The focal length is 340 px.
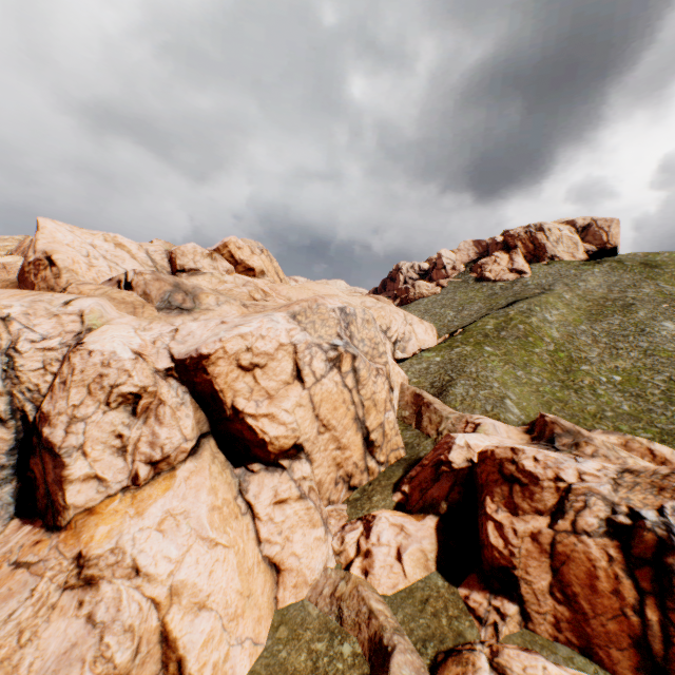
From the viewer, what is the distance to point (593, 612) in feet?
48.5

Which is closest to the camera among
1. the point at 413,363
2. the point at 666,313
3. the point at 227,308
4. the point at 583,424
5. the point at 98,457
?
the point at 98,457

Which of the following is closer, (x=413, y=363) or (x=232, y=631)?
(x=232, y=631)

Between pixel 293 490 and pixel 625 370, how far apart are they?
4398 cm

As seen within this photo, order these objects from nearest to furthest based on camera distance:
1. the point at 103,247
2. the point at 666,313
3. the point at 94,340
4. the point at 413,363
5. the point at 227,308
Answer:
the point at 94,340 → the point at 227,308 → the point at 103,247 → the point at 413,363 → the point at 666,313

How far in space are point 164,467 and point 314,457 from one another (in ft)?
30.9

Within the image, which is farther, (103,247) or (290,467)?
(103,247)

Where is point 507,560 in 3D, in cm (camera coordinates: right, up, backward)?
(866, -1134, -1716)

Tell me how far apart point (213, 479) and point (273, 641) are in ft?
28.0

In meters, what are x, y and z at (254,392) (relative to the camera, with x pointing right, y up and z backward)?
(-5.42, -3.62, -22.09)

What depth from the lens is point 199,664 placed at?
47.1 ft

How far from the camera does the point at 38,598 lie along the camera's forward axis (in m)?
14.3

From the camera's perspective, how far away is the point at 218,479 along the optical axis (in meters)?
20.5

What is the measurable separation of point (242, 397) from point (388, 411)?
13.8 metres

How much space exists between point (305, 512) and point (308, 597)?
13.9 ft

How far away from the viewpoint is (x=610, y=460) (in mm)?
23656

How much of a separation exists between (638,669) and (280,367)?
71.5 feet

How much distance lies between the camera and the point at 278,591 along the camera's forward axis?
1862 cm

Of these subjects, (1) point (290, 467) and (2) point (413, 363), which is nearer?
(1) point (290, 467)

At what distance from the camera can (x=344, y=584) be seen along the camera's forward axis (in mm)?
18500

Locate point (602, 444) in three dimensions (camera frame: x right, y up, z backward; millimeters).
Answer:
(20164, -8138, -25656)

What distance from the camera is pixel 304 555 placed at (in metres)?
19.8

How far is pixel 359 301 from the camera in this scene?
4769 cm
